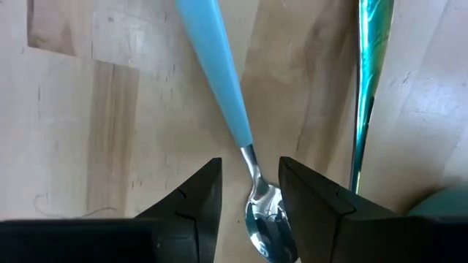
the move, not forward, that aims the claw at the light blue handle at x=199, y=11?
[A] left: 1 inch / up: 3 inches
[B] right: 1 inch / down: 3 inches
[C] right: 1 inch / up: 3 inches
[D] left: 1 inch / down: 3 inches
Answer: A
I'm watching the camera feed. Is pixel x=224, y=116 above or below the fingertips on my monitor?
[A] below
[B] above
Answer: B
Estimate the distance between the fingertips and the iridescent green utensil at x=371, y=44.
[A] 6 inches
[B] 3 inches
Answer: B
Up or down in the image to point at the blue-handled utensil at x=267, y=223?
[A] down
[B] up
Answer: A
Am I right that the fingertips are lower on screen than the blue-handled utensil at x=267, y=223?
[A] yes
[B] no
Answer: B
